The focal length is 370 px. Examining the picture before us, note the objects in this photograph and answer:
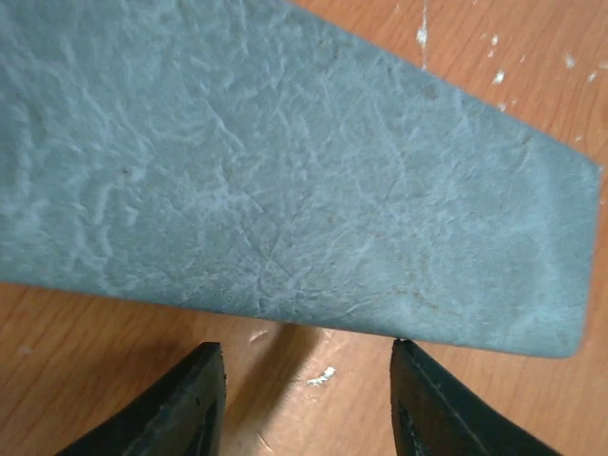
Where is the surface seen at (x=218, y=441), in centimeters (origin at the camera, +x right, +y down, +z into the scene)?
(-2.0, 5.2, 9.0)

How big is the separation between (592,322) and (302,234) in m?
0.17

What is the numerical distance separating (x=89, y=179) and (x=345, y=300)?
0.05 metres

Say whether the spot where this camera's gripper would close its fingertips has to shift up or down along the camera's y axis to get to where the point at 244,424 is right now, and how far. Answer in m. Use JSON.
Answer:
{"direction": "down", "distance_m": 0.020}

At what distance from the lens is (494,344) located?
0.10m

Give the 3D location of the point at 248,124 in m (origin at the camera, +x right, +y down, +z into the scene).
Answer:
(-0.010, -0.020, 0.071)

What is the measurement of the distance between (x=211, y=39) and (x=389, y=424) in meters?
0.12

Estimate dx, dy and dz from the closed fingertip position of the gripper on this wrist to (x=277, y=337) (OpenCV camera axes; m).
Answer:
(-0.008, -0.003, 0.014)

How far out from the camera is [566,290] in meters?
0.11

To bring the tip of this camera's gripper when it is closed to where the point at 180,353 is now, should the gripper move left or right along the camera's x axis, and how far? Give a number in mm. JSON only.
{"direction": "left", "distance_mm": 33}

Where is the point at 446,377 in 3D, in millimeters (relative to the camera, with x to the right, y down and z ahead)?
(28, 28, 70)

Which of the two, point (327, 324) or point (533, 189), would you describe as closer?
point (327, 324)

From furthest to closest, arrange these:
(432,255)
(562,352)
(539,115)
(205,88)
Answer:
(539,115) > (562,352) > (432,255) > (205,88)

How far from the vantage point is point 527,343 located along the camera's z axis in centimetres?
10.2

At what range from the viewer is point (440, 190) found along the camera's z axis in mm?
90

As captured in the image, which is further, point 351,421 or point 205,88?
point 351,421

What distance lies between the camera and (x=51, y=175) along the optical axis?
2.33 inches

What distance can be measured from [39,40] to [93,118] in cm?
1.4

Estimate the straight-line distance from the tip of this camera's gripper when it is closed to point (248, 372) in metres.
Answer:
0.02

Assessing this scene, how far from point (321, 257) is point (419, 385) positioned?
0.03 m

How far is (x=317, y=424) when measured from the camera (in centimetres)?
11.3

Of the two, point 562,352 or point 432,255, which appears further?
point 562,352

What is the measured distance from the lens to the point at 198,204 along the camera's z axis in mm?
68

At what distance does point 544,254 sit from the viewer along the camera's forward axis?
10.5 cm

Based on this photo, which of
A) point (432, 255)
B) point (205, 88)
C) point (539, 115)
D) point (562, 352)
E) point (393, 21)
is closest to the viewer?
point (205, 88)

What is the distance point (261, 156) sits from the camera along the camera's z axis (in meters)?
0.07

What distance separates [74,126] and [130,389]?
0.218 feet
